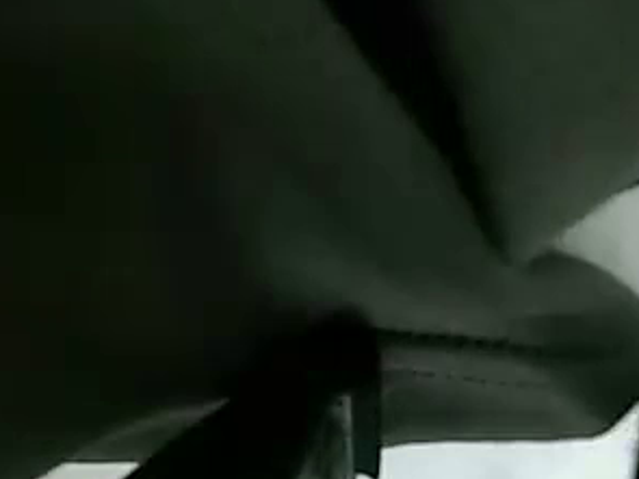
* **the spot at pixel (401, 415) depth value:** 0.126 metres
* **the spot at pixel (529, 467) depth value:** 0.131 metres
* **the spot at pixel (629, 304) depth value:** 0.108 metres
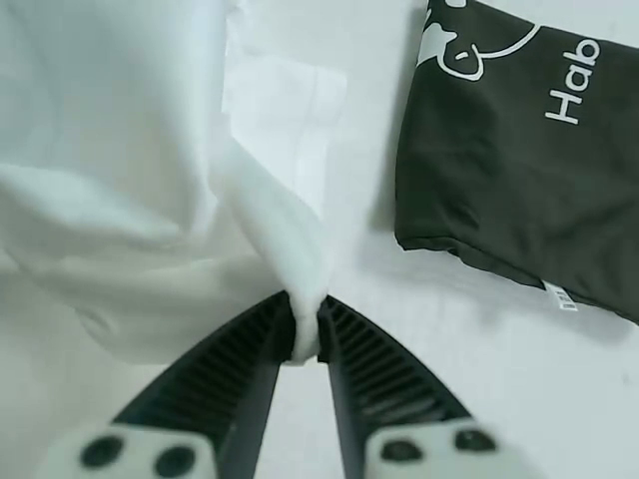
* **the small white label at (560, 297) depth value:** 0.218 metres
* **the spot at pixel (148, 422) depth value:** 0.080 metres
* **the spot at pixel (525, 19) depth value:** 0.269 metres
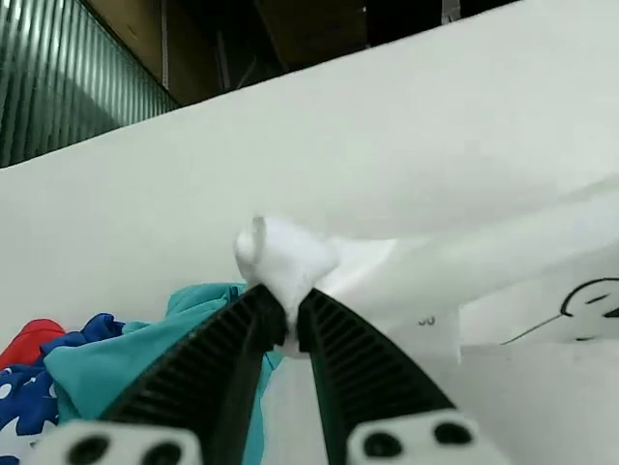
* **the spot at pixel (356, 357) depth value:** 0.098 metres
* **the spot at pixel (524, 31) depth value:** 0.438 metres
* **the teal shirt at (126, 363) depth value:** 0.346 metres
